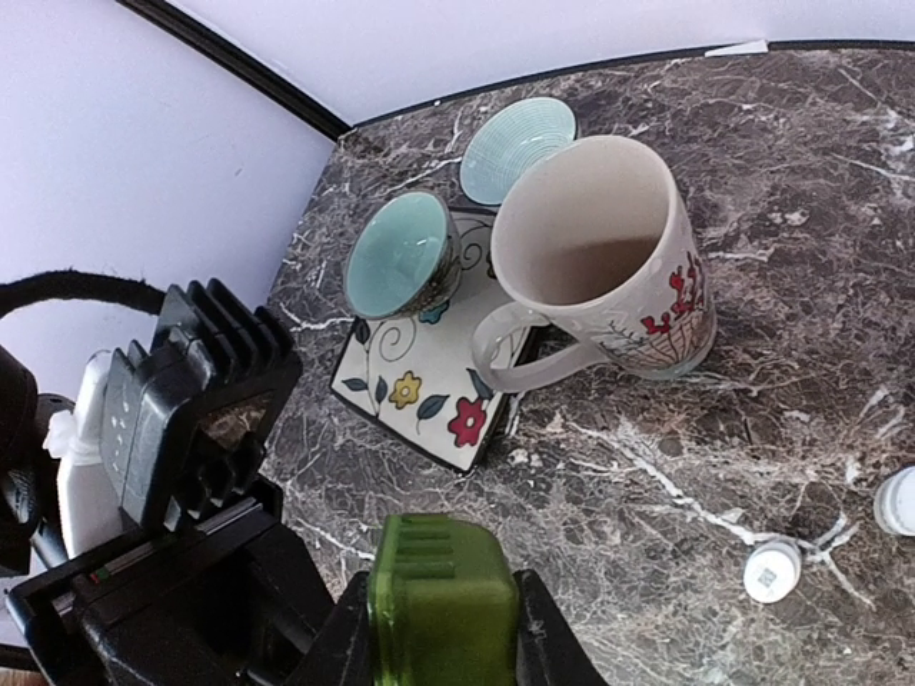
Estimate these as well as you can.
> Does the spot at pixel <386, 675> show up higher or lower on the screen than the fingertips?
lower
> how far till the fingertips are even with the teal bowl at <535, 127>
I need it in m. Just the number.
0.368
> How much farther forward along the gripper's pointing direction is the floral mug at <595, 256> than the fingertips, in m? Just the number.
0.209
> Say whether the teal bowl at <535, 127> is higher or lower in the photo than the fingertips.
higher
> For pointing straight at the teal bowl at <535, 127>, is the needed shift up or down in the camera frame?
up
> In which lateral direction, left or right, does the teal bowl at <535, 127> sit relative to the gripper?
right
